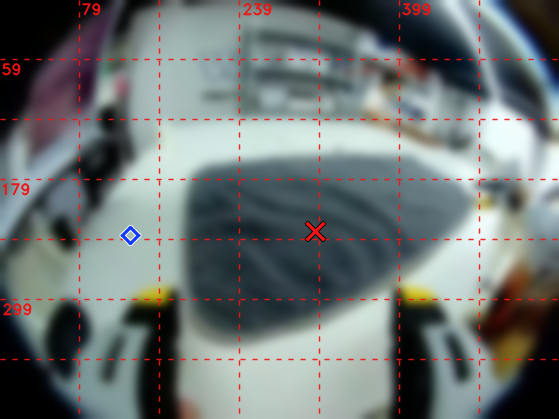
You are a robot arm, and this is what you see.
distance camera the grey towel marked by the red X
I'd say 20 centimetres.
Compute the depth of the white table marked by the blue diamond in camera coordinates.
About 18 centimetres.
